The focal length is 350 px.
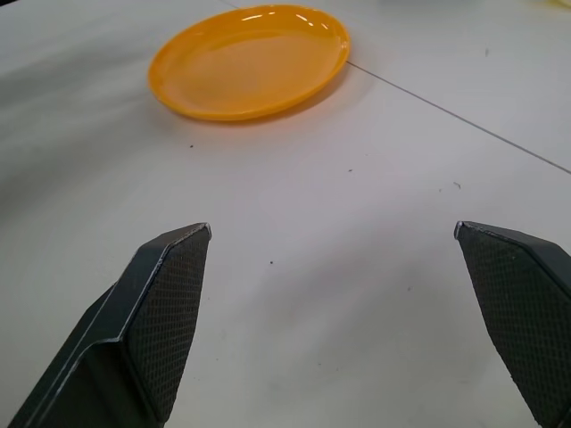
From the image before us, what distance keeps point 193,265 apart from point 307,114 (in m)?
0.24

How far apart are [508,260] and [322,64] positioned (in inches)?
11.80

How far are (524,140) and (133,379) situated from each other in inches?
11.59

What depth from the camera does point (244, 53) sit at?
0.38m

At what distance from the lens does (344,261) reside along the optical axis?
0.20 meters

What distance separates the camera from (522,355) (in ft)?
0.24

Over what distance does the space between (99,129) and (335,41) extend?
0.24 meters

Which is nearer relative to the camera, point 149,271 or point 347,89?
point 149,271

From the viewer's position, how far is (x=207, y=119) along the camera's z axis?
0.31m

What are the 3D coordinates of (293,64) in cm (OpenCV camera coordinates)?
(1.2, -15.0, 35.2)

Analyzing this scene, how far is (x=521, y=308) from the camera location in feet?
0.24

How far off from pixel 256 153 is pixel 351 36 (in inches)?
8.45

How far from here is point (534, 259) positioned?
0.232 feet

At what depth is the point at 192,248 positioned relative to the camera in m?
0.09

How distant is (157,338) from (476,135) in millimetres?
276

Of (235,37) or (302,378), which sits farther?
(235,37)

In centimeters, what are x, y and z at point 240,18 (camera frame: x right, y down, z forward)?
(-4.6, -22.3, 39.8)

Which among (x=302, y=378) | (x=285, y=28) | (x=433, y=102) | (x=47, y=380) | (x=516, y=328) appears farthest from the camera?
(x=285, y=28)

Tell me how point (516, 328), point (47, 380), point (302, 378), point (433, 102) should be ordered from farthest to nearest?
point (433, 102), point (302, 378), point (516, 328), point (47, 380)

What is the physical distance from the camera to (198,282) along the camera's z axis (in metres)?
0.09

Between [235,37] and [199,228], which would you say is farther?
[235,37]

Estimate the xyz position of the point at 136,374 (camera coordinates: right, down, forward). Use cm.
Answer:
(-2.5, 2.8, 6.1)

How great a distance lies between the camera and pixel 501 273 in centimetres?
8.1
